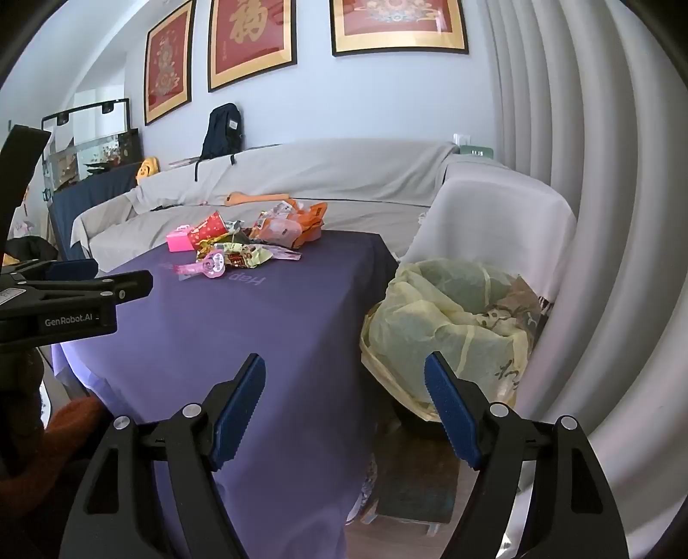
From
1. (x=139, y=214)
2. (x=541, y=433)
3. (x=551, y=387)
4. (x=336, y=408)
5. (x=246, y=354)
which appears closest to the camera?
(x=541, y=433)

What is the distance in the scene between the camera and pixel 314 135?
1276mm

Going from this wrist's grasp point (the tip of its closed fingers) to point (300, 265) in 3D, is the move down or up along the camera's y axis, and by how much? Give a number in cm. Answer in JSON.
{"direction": "up", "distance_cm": 7.6}

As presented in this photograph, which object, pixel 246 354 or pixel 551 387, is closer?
pixel 246 354

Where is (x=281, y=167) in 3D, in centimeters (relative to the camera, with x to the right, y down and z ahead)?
(-31.5, -59.3, 117.6)

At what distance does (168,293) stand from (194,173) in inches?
55.82

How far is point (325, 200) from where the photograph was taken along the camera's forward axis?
1101 mm

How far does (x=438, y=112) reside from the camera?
1.029 m

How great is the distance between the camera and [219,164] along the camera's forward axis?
1.279 meters

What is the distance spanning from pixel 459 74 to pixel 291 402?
1.462m

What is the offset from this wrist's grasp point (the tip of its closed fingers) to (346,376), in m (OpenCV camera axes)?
(-0.001, 0.069, 0.179)

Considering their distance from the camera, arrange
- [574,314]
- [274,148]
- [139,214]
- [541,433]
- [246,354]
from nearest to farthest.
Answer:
[541,433] < [246,354] < [574,314] < [274,148] < [139,214]

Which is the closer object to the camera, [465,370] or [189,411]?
[189,411]

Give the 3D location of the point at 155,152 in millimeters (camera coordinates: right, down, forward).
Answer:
(-1667, -1195, 1647)

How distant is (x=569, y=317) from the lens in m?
0.385

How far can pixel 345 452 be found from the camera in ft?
0.929

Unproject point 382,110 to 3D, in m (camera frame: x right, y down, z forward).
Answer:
(0.183, -0.900, 1.111)

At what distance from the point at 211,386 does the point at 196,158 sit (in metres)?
1.733

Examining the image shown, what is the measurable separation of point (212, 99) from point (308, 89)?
746 mm

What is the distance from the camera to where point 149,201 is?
1587mm

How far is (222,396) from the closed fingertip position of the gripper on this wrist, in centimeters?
6.7

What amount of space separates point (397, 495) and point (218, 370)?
34.8 cm

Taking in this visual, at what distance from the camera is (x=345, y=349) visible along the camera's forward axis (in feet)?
1.037

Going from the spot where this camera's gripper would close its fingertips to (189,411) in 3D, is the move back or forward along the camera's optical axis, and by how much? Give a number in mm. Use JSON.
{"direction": "back", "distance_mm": 61}

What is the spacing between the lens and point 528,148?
0.602m

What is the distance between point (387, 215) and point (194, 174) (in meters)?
1.303

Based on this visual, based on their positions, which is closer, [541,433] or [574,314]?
[541,433]
